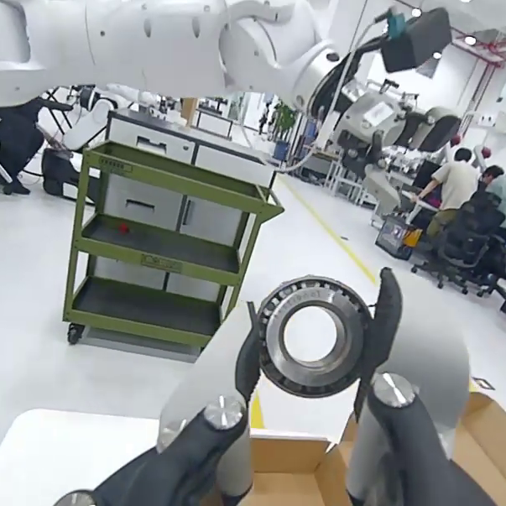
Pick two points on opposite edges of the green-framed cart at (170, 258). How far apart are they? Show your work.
Actual size ≈ 71.5 cm
Opposite edges: (156, 343), (186, 164)
Size in pixels = √((186 - 156)² + (343 - 164)²) = 181 px
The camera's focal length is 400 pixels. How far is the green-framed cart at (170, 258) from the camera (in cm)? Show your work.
Distance from the camera = focal length × actual size / size in pixels = 400 × 71.5 / 181 = 158.0 cm
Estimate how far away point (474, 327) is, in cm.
324.4
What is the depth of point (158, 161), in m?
1.503
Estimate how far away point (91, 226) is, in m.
1.522
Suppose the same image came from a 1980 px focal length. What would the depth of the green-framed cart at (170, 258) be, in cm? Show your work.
Distance from the camera = focal length × actual size / size in pixels = 1980 × 71.5 / 181 = 782.2 cm
